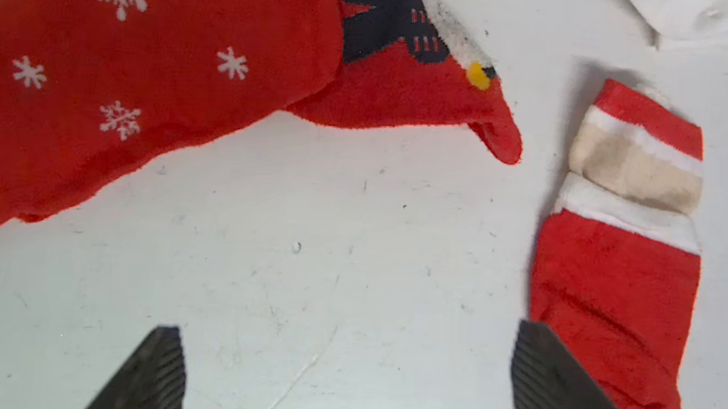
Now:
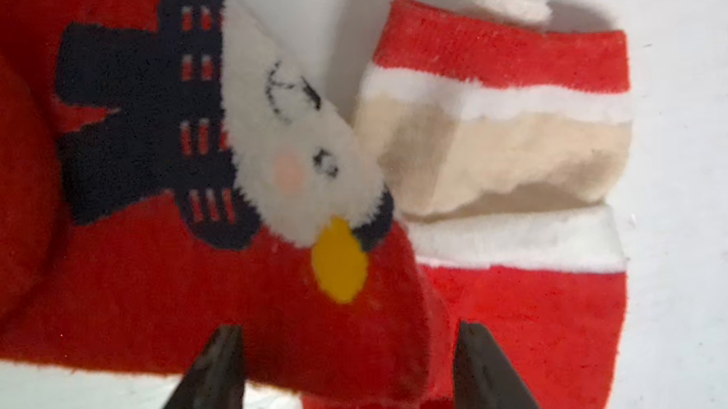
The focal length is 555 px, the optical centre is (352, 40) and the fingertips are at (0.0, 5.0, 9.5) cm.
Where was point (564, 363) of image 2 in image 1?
[665, 309]
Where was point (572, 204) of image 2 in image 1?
[675, 211]
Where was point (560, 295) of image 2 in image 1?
[667, 260]
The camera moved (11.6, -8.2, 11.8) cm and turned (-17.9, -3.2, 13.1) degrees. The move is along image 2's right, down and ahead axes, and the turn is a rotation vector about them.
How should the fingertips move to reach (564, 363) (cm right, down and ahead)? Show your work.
Same point in image 1: (665, 309)
Lens distortion: small
With the camera's turn undone = (665, 309) rotated by (17.9, 3.2, -13.1) degrees = (713, 49)
Parallax in y = 49 - 363 = -314 px
Pixels from centre = 49 - 40 = 9 px
Depth = (focal length × move down - pixels from centre × move ahead) / parallax = (555 × (-8.2) - 9 × 11.8) / (-314) = (-4551 - 106.2) / (-314) = -4657.2 / (-314) = 14.8 cm
Right of the camera ≈ 5.7 cm
Down from the camera ≈ 8.1 cm
Offset = (right, down, depth) - fingertips = (5.7, 8.1, 14.8) - (0.0, 5.0, 9.5) = (5.7, 3.1, 5.3) cm
Would closing now pinch that exact spot? no
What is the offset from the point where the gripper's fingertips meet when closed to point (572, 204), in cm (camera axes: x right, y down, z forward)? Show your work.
Same point in image 1: (675, 211)
Lens distortion: small
With the camera's turn undone = (675, 211) rotated by (17.9, 3.2, -13.1) degrees = (720, -44)
Parallax in y = -44 - 204 = -248 px
Pixels from centre = -44 - 40 = -84 px
Depth = (focal length × move down - pixels from centre × move ahead) / parallax = (555 × (-8.2) - (-84) × 11.8) / (-248) = (-4551 - (-991.2)) / (-248) = -3559.8 / (-248) = 14.4 cm
Right of the camera ≈ 5.7 cm
Down from the camera ≈ 4.0 cm
Offset = (right, down, depth) - fingertips = (5.7, 4.0, 14.4) - (0.0, 5.0, 9.5) = (5.7, -1.0, 4.9) cm
Would closing now pinch that exact spot? no
